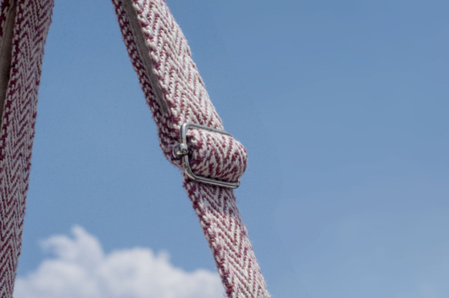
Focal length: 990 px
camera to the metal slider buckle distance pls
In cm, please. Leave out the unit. 48
